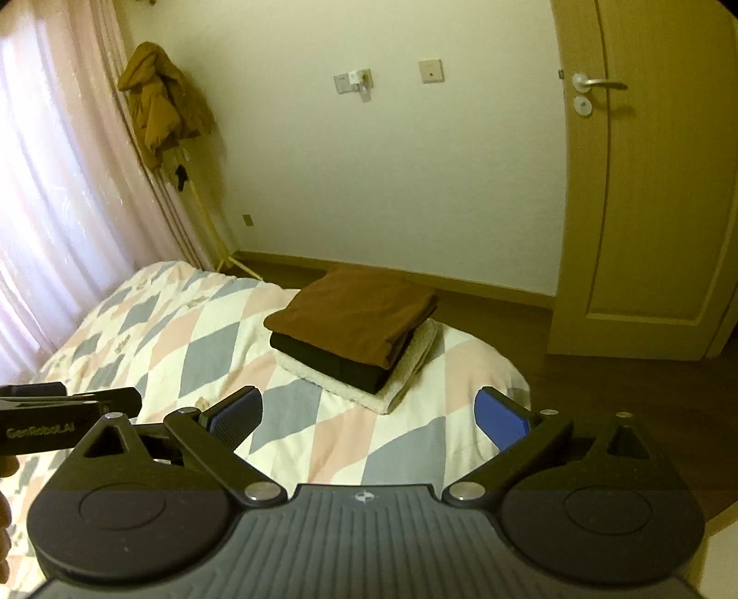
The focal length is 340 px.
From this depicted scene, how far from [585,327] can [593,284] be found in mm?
192

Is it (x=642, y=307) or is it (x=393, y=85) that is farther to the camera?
(x=393, y=85)

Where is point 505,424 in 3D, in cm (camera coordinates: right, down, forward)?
(4.6, 3.7, 10.2)

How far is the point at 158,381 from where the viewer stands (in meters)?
0.72

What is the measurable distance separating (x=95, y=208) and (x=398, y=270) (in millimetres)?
1833

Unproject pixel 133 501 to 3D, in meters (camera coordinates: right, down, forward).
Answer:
(-0.043, 0.035, 0.044)

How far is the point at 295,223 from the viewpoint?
6.767 feet

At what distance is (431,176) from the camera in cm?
141.6

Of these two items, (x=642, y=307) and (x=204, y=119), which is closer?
(x=642, y=307)

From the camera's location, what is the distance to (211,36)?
1.30 metres

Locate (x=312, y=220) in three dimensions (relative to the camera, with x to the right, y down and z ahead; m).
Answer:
(-0.324, -0.541, 1.968)

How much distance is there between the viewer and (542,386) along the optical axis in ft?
3.78

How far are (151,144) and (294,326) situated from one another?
5.200 ft

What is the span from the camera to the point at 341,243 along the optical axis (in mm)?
1984

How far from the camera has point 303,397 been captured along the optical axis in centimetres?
63.6

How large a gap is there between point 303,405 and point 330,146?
136.7 centimetres

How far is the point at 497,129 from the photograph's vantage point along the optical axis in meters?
1.12

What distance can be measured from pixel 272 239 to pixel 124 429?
234.6 cm

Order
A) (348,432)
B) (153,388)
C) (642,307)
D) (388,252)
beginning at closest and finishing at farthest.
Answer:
(348,432)
(153,388)
(642,307)
(388,252)

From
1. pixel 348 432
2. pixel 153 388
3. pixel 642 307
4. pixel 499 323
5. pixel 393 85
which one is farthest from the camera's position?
pixel 499 323

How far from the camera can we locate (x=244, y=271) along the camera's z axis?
92.59 inches

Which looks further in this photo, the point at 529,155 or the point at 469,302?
the point at 469,302

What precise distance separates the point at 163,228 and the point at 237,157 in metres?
0.65
